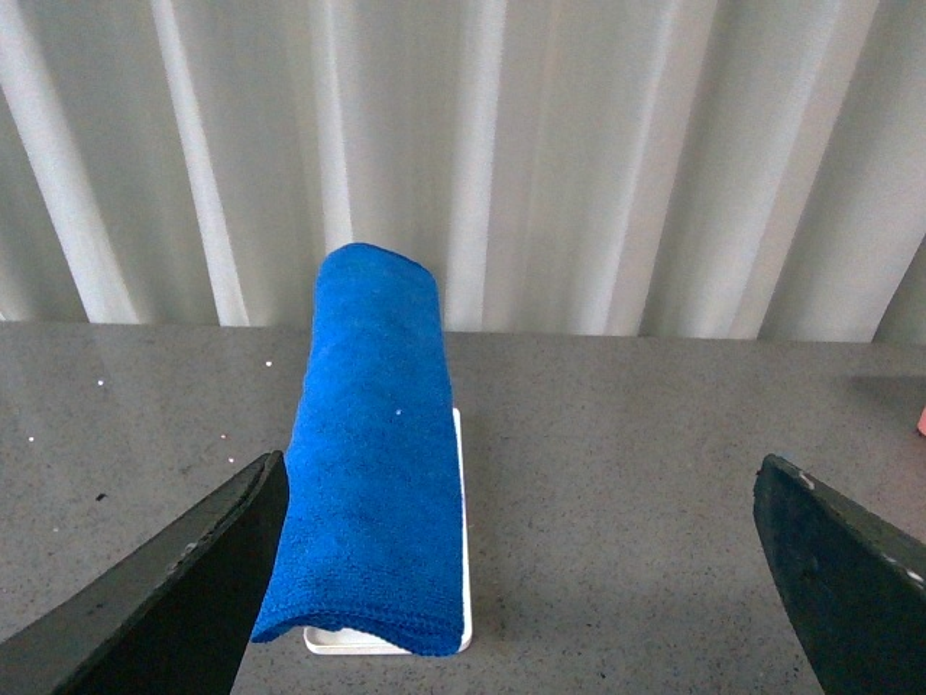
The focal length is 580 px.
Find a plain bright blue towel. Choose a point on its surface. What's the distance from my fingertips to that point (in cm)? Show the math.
Where the fingertips would meet: at (513, 478), depth ≈ 10.2 cm
Plain bright blue towel: at (371, 542), depth ≈ 26.7 cm
Forward = object depth - fingertip depth = 26.7 - 10.2 = 16.5 cm
Right of the fingertips ≈ -5.1 cm
Down from the fingertips ≈ 6.5 cm
Straight-line distance = √(forward² + right² + down²) = √(16.5² + (-5.1)² + 6.5²) = 18.5 cm
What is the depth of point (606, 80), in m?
0.587
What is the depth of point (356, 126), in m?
0.577
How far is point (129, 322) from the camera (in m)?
0.702
